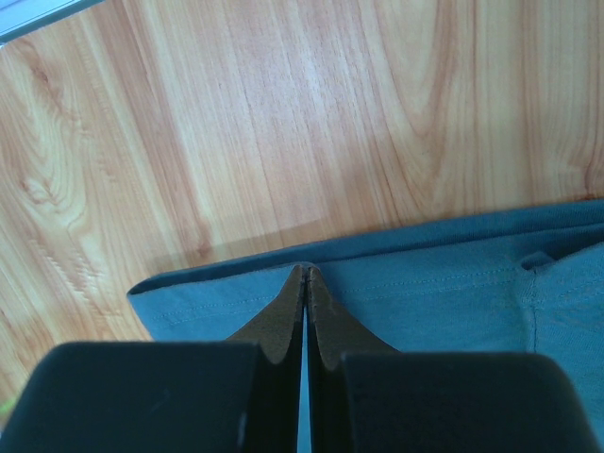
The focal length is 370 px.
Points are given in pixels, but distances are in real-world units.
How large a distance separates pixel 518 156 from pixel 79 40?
0.187 meters

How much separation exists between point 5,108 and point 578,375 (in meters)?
0.294

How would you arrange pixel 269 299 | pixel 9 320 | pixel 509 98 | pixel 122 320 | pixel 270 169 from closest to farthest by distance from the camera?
pixel 509 98
pixel 270 169
pixel 269 299
pixel 122 320
pixel 9 320

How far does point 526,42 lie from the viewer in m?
0.120

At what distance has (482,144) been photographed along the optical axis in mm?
135

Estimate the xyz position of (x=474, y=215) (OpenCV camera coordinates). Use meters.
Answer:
(0.066, -0.005, 0.145)

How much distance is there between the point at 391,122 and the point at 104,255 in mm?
167

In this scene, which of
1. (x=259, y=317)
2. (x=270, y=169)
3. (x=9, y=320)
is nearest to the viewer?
(x=259, y=317)

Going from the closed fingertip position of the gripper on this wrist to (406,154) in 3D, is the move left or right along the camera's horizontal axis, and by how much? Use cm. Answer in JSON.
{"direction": "right", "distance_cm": 3.9}

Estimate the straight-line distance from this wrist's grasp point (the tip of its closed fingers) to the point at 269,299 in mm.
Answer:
40

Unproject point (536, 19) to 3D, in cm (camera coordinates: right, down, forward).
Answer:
(7.4, -6.8, 11.7)

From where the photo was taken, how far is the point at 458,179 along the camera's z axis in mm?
142

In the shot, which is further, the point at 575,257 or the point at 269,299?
the point at 269,299

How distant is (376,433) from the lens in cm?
2.9

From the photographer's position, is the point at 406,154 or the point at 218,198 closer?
the point at 406,154

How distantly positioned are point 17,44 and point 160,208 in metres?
0.097

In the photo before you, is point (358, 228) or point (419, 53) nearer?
point (419, 53)

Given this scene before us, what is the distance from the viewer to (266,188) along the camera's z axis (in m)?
0.163

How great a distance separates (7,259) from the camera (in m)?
0.225

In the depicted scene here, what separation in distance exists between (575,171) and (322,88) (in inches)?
3.83

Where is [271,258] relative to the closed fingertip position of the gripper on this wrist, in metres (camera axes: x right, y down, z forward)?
(-0.016, -0.007, 0.026)

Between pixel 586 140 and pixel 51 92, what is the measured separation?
0.226 m

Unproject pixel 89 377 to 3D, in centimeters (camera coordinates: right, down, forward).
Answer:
(-1.9, 1.3, 3.1)

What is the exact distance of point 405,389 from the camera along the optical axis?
0.031m

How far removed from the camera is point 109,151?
6.95 inches

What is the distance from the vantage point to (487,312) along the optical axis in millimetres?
158

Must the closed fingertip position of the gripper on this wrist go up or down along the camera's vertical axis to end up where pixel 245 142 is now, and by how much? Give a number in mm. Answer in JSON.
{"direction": "up", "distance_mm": 58}
